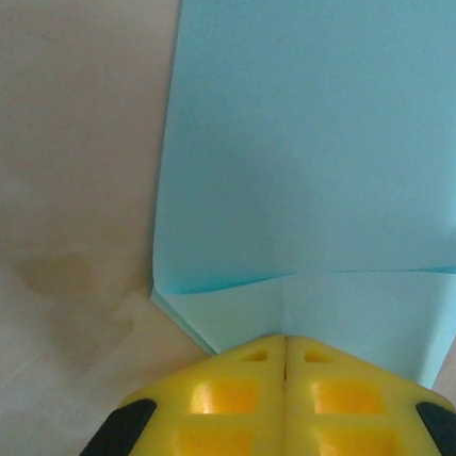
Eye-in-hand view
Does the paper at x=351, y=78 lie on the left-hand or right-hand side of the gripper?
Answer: right
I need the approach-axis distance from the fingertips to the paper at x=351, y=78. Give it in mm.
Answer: 16 millimeters
